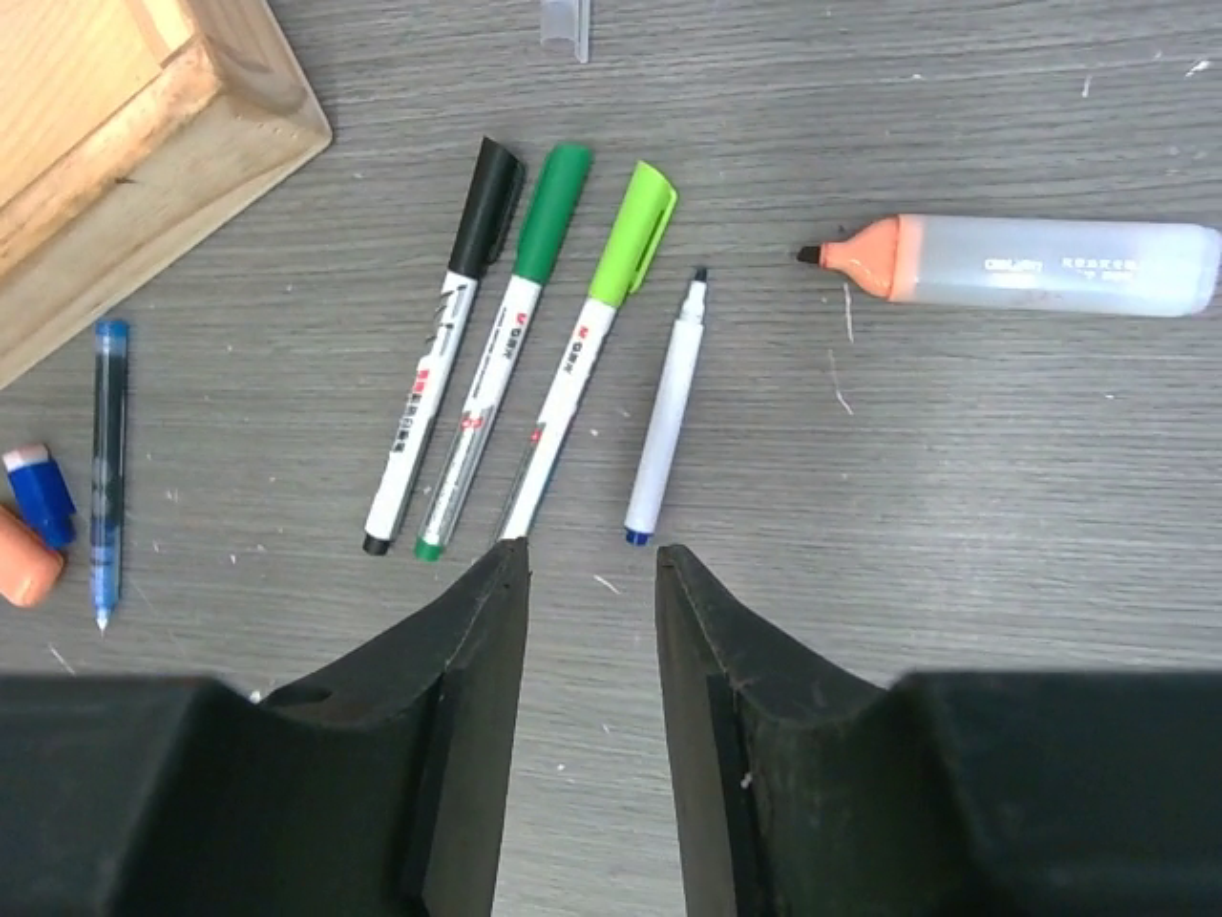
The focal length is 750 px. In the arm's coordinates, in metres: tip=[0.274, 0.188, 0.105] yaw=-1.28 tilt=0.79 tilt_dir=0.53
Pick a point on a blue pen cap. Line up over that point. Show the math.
Blue pen cap: pixel (41, 488)
Going straight down, the gripper lands at: (657, 493)
Offset right in the image: about -0.239 m
Offset up in the image: about -0.006 m
Image right, in the arm's axes = (cos(yaw), sin(yaw)) = (cos(-1.28), sin(-1.28)) = (0.287, -0.958)
Image up, in the arm's axes = (-sin(yaw), cos(yaw)) = (0.958, 0.287)
Move = offset right * image right + offset up * image up = -0.239 * (0.287, -0.958) + (-0.006) * (0.958, 0.287) = (-0.074, 0.227) m
Goal = tip + move = (0.274, 0.188) + (-0.074, 0.227) = (0.200, 0.415) m
Distance to move = sqrt((-0.074)^2 + 0.227^2) = 0.239 m
Lined up to begin with (within 0.02 m)? 0.239 >= 0.02, so no
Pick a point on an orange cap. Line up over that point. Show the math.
Orange cap: pixel (31, 568)
Going straight down, the gripper lands at: (657, 493)
Offset right in the image: about -0.242 m
Offset up in the image: about -0.036 m
Image right, in the arm's axes = (cos(yaw), sin(yaw)) = (cos(-1.28), sin(-1.28)) = (0.287, -0.958)
Image up, in the arm's axes = (-sin(yaw), cos(yaw)) = (0.958, 0.287)
Move = offset right * image right + offset up * image up = -0.242 * (0.287, -0.958) + (-0.036) * (0.958, 0.287) = (-0.104, 0.222) m
Goal = tip + move = (0.274, 0.188) + (-0.104, 0.222) = (0.170, 0.410) m
Distance to move = sqrt((-0.104)^2 + 0.222^2) = 0.245 m
Lined up to begin with (within 0.02 m)? 0.245 >= 0.02, so no
